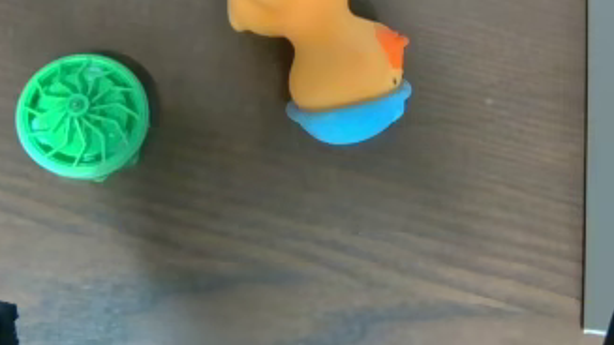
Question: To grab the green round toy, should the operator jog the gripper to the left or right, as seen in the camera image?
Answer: Left.

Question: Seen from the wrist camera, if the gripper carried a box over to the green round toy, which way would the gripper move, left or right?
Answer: Left.

